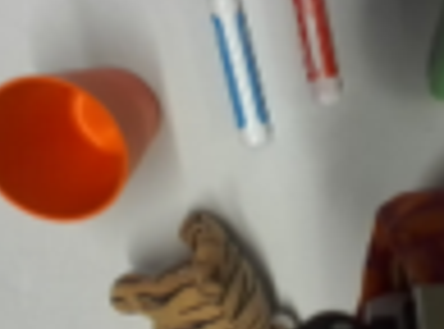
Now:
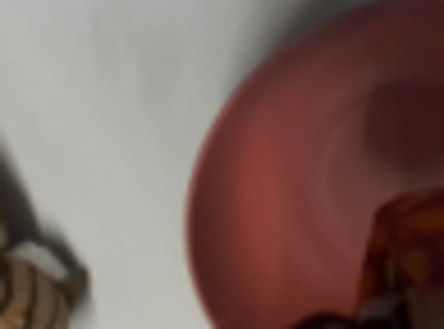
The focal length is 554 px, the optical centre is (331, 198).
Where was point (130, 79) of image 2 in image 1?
[347, 210]
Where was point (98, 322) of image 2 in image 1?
out of view
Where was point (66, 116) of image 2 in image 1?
[303, 233]
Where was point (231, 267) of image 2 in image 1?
hidden
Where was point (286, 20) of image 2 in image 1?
out of view
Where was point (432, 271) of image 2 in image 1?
on the gripper
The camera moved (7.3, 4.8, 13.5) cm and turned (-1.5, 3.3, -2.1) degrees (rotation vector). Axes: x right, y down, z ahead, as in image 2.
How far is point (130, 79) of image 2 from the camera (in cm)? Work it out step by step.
Same point in image 1: (347, 210)
Lens distortion: small
With the camera's turn undone = (347, 210) rotated by (1.5, -3.3, 2.1) degrees = (315, 195)
Parallax in x = 315 − 130 = 185 px
Pixels from centre = 315 − 331 = -16 px
Depth = (focal length × move right − pixels from centre × move ahead) / parallax = (554 × 7.3 − (-16) × 13.5) / 185 = (4044.2 − (-216)) / 185 = 4260.2 / 185 = 23.0 cm
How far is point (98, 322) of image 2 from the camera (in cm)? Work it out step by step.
Same point in image 1: out of view, so can't triangulate
Estimated depth ≈ 27.9 cm
